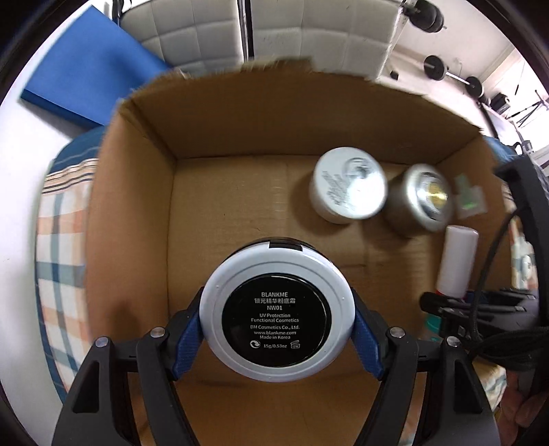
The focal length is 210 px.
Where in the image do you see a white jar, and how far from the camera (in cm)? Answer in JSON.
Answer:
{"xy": [347, 185], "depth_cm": 15.7}

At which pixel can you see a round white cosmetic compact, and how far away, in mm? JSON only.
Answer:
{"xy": [276, 310], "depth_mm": 85}

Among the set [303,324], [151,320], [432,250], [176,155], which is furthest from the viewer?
[432,250]

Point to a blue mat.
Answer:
(89, 82)

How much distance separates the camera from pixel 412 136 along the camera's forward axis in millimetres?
141

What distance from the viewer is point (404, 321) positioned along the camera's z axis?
0.177 metres

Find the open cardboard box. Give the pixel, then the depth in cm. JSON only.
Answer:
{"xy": [144, 192], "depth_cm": 13.2}

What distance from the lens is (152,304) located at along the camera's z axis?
137mm

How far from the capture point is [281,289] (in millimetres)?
85

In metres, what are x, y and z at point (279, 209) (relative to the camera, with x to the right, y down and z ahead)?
(0.003, -0.022, 0.187)

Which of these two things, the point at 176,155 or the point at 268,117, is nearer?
the point at 268,117

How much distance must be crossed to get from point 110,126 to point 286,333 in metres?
0.150

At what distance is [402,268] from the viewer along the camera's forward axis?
0.185 m

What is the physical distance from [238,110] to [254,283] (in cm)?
11.0

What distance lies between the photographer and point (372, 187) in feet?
0.515

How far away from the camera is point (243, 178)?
187 mm

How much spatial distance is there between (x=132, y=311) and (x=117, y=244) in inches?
1.82

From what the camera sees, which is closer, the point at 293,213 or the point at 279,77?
the point at 279,77

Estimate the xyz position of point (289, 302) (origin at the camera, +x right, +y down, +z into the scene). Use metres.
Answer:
(0.006, 0.029, 0.085)

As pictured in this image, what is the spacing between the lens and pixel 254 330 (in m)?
0.085

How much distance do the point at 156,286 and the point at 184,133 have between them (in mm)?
122
